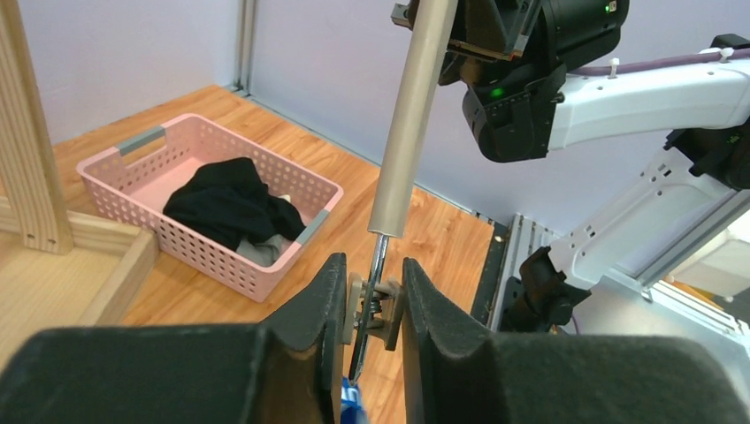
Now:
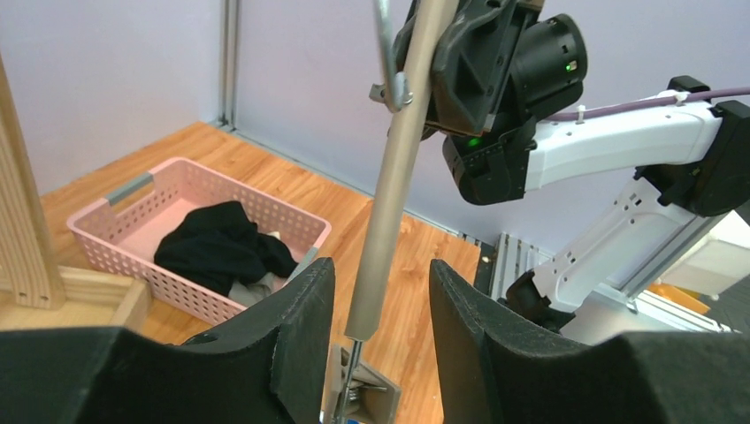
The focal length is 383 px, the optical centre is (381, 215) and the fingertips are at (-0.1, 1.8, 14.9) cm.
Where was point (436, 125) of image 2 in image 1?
[461, 48]
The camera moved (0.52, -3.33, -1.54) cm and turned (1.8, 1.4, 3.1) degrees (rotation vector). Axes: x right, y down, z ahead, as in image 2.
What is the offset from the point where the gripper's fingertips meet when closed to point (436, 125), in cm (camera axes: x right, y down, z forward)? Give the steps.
In image 1: (461, 48)
Lens distortion: small
Corrected for the turn = (461, 48) rotated by (-1.8, -1.4, -3.1) degrees = (442, 59)
Shift in y = 59 − 125 = -66 px
Pixels from centre = 59 − 215 = -156 px
Depth = (focal length × move down − pixels from centre × move ahead) ÷ shift = (383 × (-3.33) − (-156) × (-1.54)) ÷ (-66) = (-1275.39 − 240.24) ÷ (-66) = -1515.63 ÷ (-66) = 23.0 cm
Right of the camera = (x − centre x) × depth ÷ focal length = (436 − 381) × 23.0 ÷ 383 = 3.3 cm
Down from the camera = (y − centre y) × depth ÷ focal length = (125 − 215) × 23.0 ÷ 383 = -5.4 cm
Offset = (right, down, depth) − fingertips = (3.3, -5.4, 23.0) − (-0.1, 1.8, 14.9) = (3.4, -7.2, 8.1) cm
Between the fingers? no
